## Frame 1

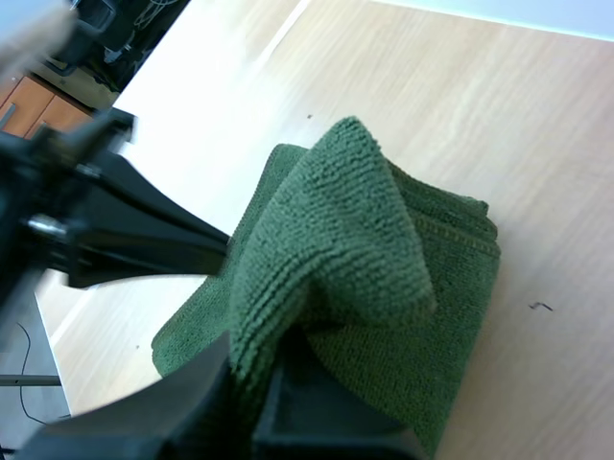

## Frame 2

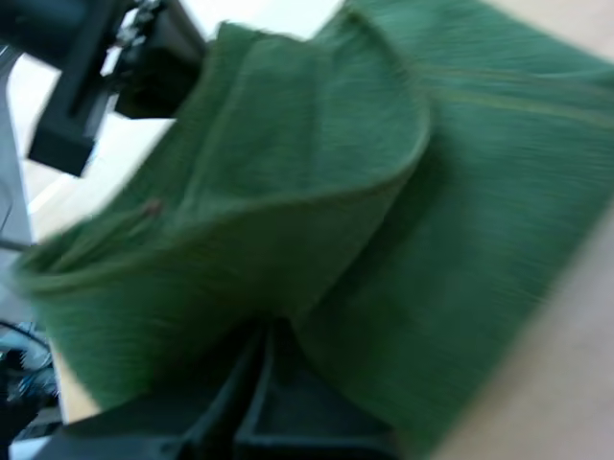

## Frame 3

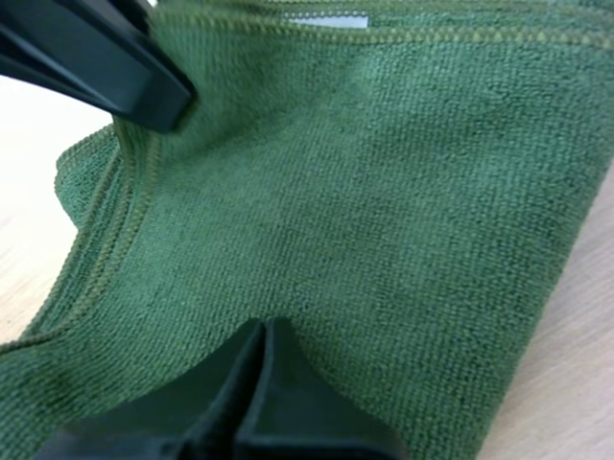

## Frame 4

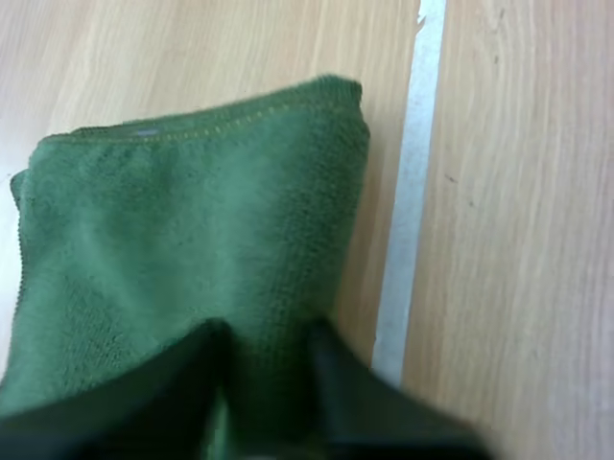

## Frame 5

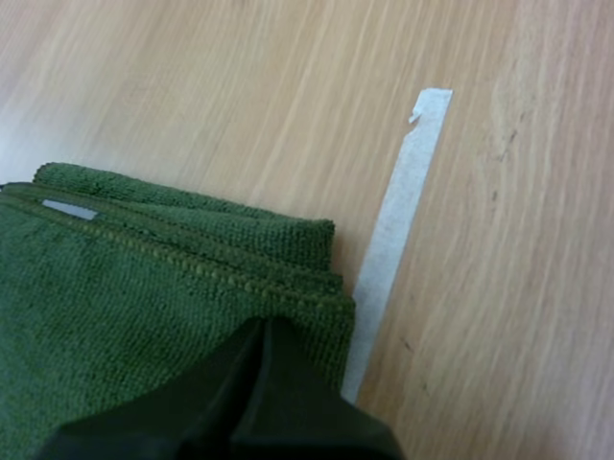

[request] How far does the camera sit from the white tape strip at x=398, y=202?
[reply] 13.4 centimeters
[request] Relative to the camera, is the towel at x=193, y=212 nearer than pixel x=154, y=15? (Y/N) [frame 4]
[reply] Y
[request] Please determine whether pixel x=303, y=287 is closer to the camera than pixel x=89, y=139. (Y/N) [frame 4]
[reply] Y
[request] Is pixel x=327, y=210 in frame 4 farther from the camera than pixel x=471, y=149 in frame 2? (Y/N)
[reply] N
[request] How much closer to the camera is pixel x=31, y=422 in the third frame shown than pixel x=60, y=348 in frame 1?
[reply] 26.2 centimeters
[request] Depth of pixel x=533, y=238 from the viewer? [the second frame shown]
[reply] 13.5 centimeters
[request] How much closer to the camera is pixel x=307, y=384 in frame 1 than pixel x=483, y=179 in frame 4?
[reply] 7.6 centimeters
